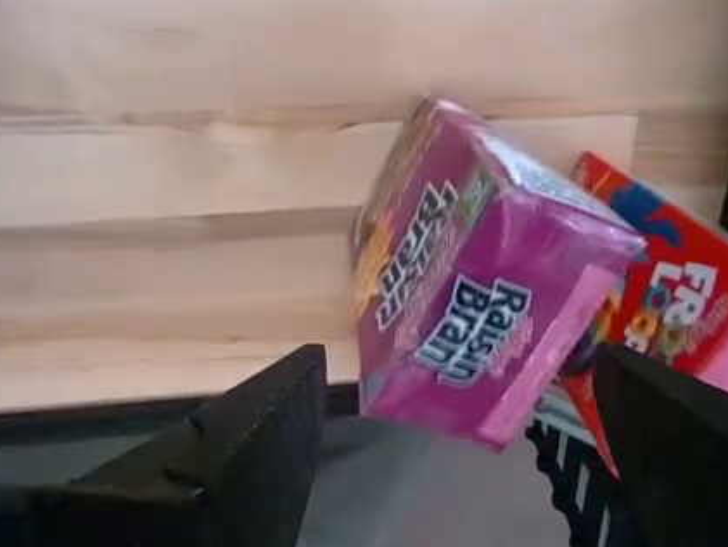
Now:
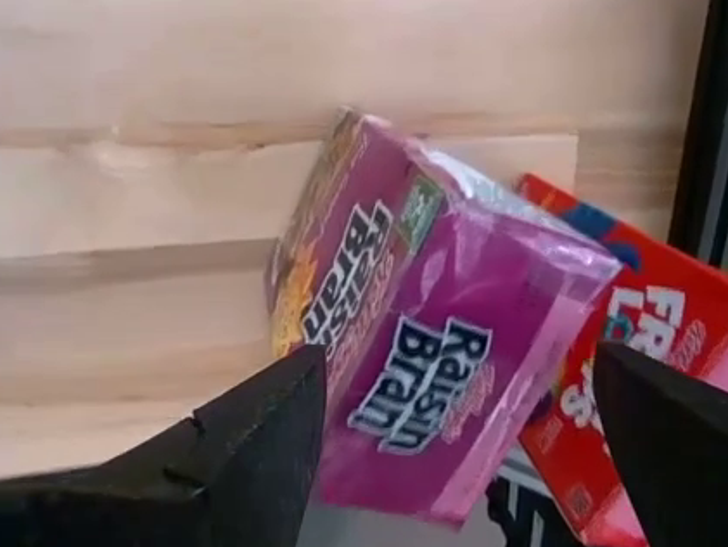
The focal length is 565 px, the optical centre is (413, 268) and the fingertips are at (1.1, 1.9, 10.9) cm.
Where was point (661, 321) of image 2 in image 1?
[695, 292]
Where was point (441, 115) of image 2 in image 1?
[511, 98]
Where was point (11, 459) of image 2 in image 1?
[138, 383]
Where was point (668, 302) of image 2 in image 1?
[702, 275]
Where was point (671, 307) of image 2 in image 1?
[705, 280]
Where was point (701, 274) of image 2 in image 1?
out of view
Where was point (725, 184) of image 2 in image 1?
out of view
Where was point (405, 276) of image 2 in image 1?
[464, 245]
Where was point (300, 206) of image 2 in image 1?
[381, 179]
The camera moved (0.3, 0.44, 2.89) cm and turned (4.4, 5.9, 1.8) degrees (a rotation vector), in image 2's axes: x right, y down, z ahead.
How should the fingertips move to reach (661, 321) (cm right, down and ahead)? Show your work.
In image 1: (695, 292)
Lens distortion: small
Corrected for the turn = (695, 292) rotated by (-4.4, -5.9, -1.8) degrees = (628, 326)
Parallax in x = 628 - 661 = -33 px
Pixels from centre = 628 - 413 = 215 px
Depth = (focal length * move right - pixels from centre * move ahead) / parallax = (565 * 0.3 - 215 * 2.89) / (-33) = (169.5 - 621.35) / (-33) = -451.85 / (-33) = 13.7 cm
Right of the camera = (x - centre x) * depth / focal length = (661 - 413) * 13.7 / 565 = 6.0 cm
Down from the camera = (y - centre y) * depth / focal length = (321 - 268) * 13.7 / 565 = 1.3 cm
From the fingertips = (right, down, depth) - fingertips = (6.0, 1.3, 13.7) - (1.1, 1.9, 10.9) = (4.9, -0.6, 2.8) cm
If I closed now, would that point be between the fingertips? no
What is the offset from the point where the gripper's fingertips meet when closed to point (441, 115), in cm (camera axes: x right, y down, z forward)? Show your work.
In image 1: (511, 98)
Lens distortion: small
Corrected for the turn = (511, 98) rotated by (-4.4, -5.9, -1.8) degrees = (446, 144)
Parallax in y = 144 - 115 = 29 px
Pixels from centre = 144 - 268 = -124 px
Depth = (focal length * move down - pixels from centre * move ahead) / parallax = (565 * 0.44 - (-124) * 2.89) / 29 = (248.6 - (-358.36)) / 29 = 606.96 / 29 = 20.9 cm
Right of the camera = (x - centre x) * depth / focal length = (441 - 413) * 20.9 / 565 = 1.0 cm
Down from the camera = (y - centre y) * depth / focal length = (115 - 268) * 20.9 / 565 = -5.7 cm
From the fingertips = (right, down, depth) - fingertips = (1.0, -5.7, 20.9) - (1.1, 1.9, 10.9) = (-0.1, -7.6, 10.0) cm
If I closed now, would that point be between the fingertips? no
